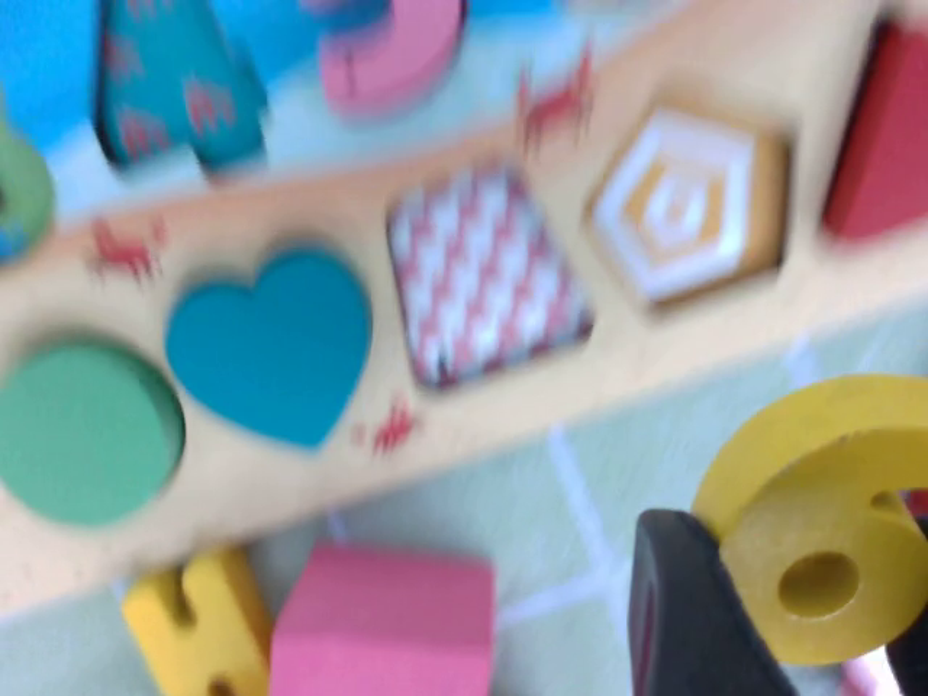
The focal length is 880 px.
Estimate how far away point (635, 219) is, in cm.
15.8
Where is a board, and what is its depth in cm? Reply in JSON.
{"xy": [479, 437], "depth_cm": 16.7}
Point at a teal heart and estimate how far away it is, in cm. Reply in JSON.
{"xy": [271, 341], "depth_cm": 15.6}
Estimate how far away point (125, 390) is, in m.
0.162
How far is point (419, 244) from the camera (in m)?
0.161
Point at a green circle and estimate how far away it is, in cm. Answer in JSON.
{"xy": [80, 427], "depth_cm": 16.3}
